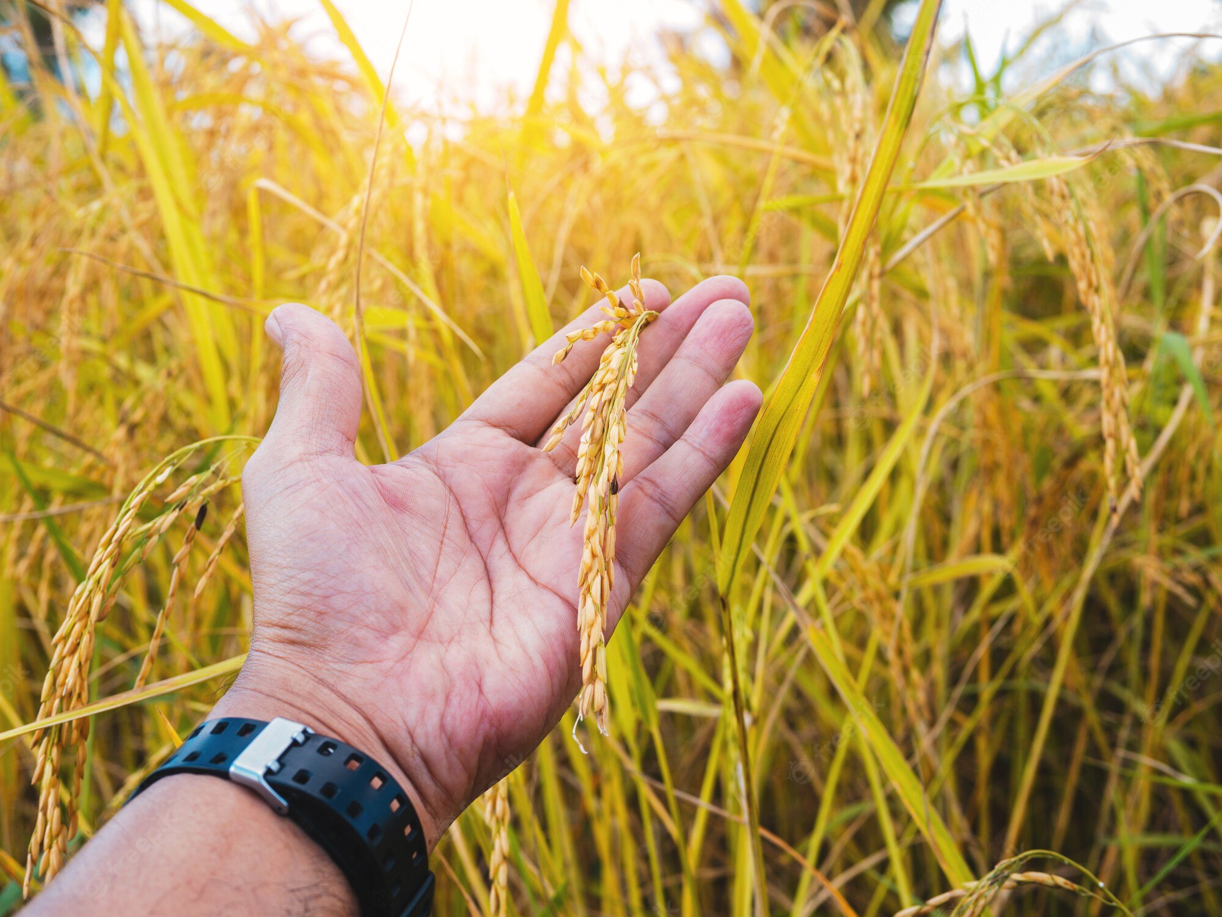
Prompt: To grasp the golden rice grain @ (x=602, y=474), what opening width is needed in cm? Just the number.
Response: 2.1

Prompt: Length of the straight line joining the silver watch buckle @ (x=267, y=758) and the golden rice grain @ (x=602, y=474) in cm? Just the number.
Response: 13.5

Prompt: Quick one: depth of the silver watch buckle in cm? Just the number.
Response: 25.6

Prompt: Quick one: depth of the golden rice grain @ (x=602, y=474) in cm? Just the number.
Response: 22.3

